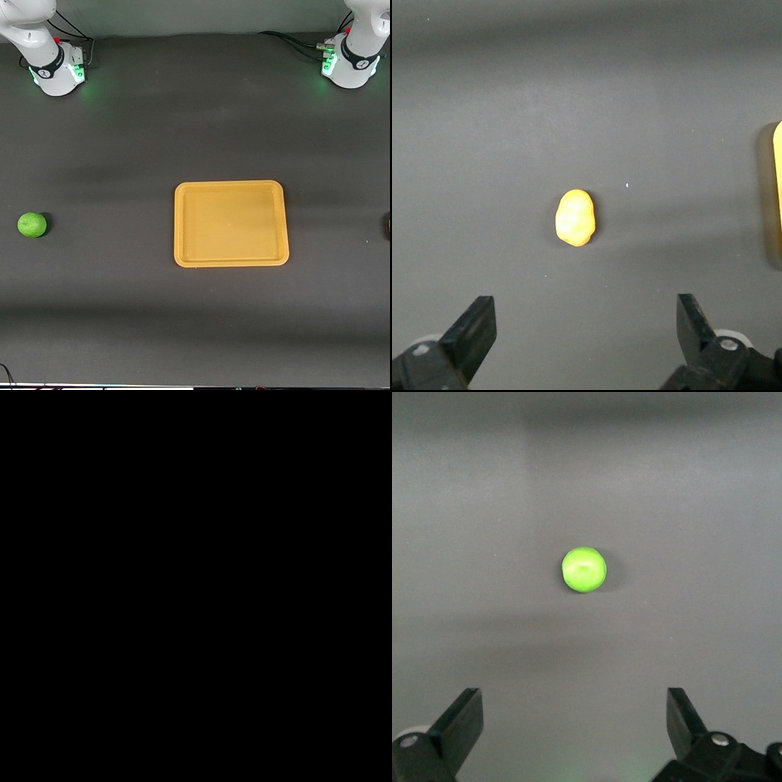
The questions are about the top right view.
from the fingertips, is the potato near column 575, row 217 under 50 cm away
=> Yes.
